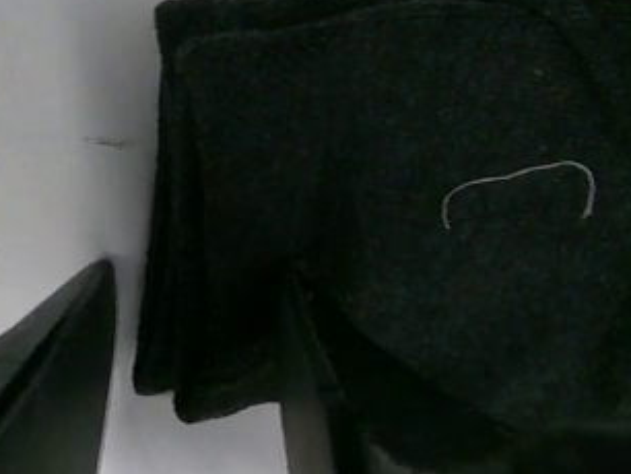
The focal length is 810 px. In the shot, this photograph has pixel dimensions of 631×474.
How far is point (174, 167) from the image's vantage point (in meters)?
0.13

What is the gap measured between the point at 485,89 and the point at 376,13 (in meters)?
0.02

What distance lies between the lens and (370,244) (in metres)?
0.14

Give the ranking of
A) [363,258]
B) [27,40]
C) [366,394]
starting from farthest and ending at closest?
[363,258] > [27,40] > [366,394]

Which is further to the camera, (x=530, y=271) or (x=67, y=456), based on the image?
(x=530, y=271)

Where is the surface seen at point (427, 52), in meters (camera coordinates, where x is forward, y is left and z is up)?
(0.126, -0.017, 0.029)

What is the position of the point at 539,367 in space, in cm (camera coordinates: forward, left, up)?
(16.4, -4.3, -2.5)

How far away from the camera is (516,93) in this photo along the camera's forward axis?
0.13 metres

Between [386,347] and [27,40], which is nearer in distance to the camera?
[27,40]

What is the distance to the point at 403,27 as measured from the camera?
0.12 metres

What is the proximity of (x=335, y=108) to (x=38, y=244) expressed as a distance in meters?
0.06

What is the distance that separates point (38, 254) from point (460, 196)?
0.247ft

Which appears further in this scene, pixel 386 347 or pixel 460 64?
pixel 386 347

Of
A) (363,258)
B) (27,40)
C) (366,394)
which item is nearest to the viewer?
(366,394)

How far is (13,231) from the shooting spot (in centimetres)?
14.0

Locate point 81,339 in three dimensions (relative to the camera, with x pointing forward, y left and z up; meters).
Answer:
(0.113, 0.033, -0.014)

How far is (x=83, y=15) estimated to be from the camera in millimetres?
120

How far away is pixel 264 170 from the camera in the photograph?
0.427ft

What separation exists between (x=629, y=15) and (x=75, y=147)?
0.09m

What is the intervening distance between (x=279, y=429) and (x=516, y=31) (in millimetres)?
96

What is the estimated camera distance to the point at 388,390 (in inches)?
3.59

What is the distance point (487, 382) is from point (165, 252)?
0.07m

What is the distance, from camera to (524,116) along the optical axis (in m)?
0.14
